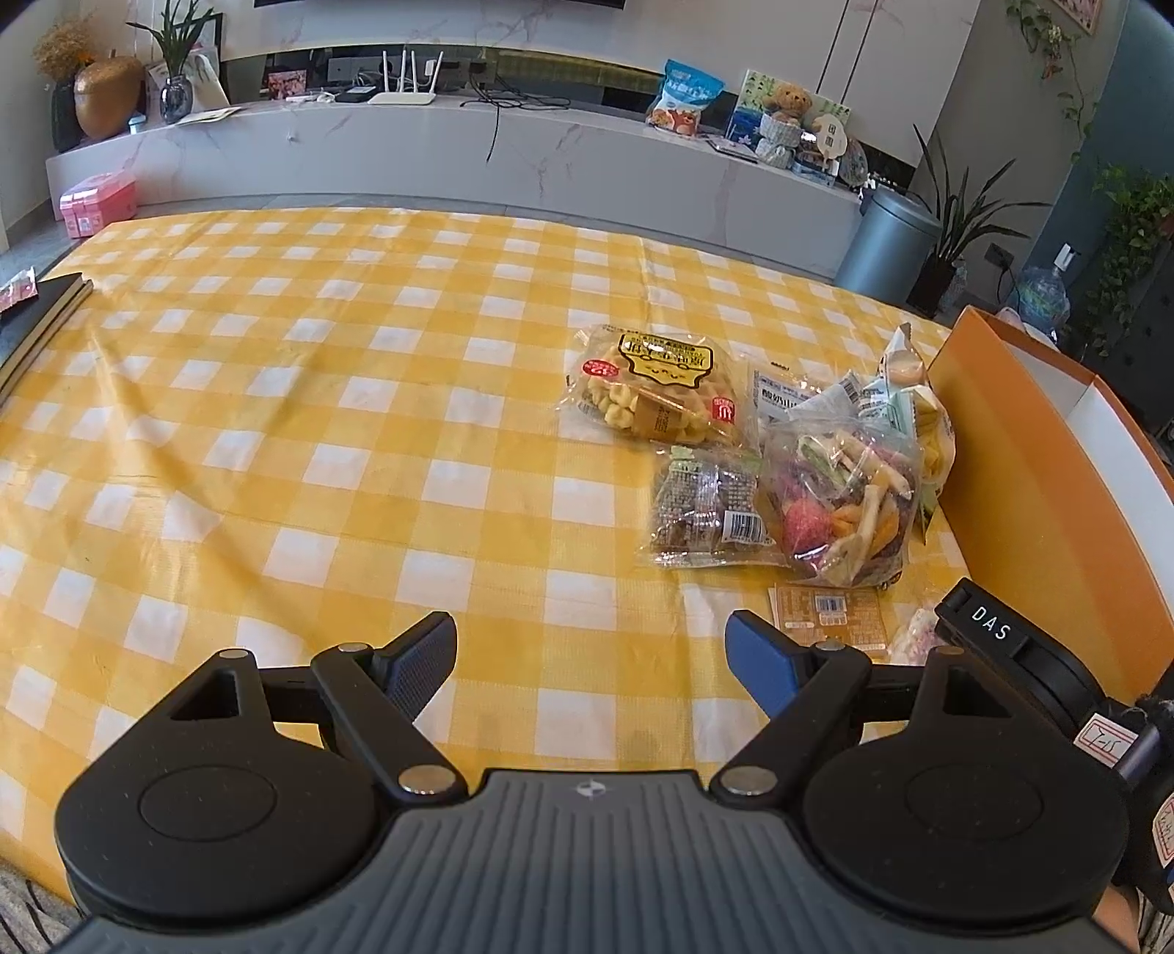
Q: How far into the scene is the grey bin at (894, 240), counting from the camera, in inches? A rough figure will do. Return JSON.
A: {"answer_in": 50}
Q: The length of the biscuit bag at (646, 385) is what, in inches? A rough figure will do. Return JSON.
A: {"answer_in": 4}
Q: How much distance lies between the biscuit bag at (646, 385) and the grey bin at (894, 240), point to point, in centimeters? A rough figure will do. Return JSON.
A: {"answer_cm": 144}
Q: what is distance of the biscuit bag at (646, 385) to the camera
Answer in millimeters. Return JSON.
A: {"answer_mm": 299}
